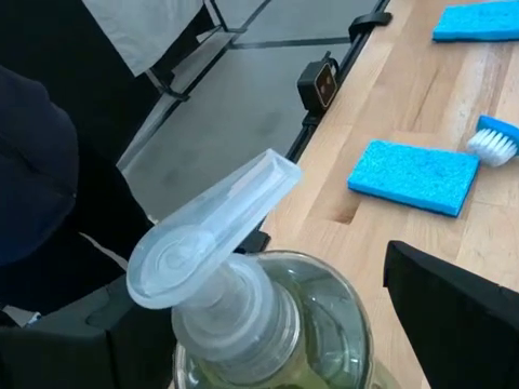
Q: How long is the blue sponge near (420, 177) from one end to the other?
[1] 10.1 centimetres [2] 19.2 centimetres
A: 1
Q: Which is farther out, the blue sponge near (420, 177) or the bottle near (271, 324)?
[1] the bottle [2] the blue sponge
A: 2
